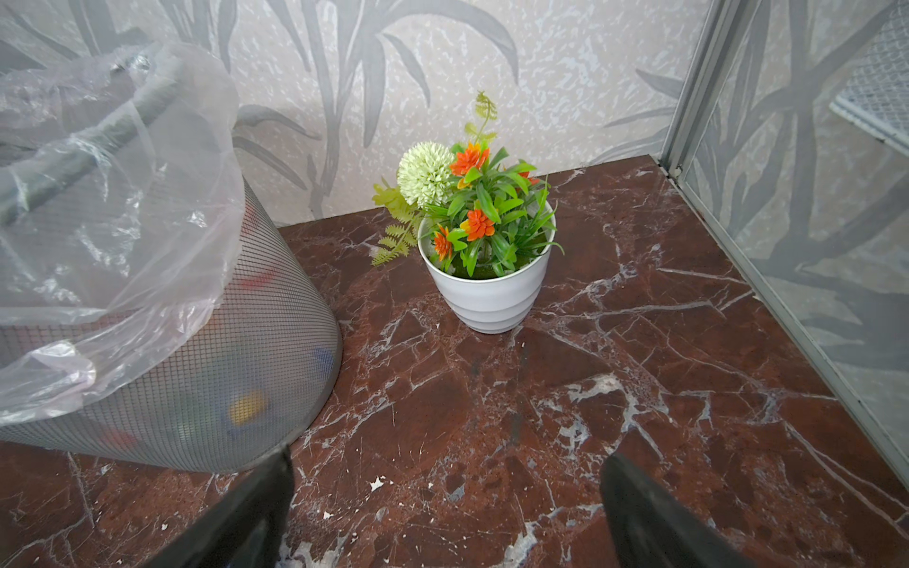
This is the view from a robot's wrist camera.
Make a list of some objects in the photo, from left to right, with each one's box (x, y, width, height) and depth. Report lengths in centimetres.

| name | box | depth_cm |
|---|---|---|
| clear plastic bag | [0, 44, 245, 382] | 14.8 |
| mesh trash can | [0, 44, 341, 428] | 17.9 |

